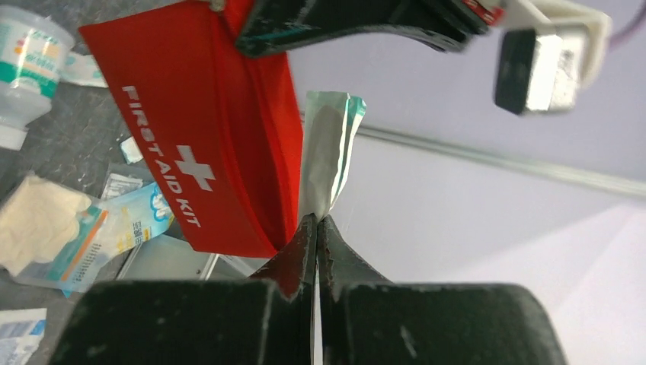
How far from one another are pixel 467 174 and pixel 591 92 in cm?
30.3

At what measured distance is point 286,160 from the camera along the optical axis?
201mm

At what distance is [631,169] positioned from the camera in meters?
0.758

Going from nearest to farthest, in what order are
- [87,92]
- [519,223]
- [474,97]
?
[87,92], [474,97], [519,223]

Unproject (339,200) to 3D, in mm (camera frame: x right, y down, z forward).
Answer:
(45, 42, 828)

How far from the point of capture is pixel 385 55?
720 mm

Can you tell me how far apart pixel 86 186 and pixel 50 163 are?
0.157 feet

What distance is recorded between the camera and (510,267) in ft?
2.390

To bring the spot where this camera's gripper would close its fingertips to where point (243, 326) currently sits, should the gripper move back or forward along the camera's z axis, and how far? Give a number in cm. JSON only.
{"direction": "back", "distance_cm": 11.8}

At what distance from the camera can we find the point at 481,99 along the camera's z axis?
73.3 centimetres

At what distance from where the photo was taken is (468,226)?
78.0 cm

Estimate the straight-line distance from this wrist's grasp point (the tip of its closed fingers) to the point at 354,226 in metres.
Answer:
0.650

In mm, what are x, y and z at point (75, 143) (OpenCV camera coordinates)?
(-248, -41, 329)

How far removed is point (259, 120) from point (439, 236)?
674 mm

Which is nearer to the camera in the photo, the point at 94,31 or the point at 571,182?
the point at 94,31

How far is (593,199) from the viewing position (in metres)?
0.807

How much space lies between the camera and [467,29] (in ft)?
0.504

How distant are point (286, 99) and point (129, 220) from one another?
0.992 ft

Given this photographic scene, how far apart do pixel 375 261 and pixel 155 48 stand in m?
0.646

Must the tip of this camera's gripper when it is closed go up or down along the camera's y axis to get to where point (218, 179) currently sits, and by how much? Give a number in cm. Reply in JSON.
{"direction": "up", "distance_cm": 2.0}

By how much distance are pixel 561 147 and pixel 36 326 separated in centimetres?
98.3

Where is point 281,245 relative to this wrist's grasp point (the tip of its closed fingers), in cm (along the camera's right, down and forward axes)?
(-2.6, 2.6, 8.0)

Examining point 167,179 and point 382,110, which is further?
point 382,110

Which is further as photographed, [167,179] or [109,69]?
[167,179]

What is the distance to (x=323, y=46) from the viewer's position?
0.756 m

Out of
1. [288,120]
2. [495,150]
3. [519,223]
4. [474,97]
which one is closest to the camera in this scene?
[288,120]

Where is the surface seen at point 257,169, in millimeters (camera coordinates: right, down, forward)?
(-41, -9, 209)
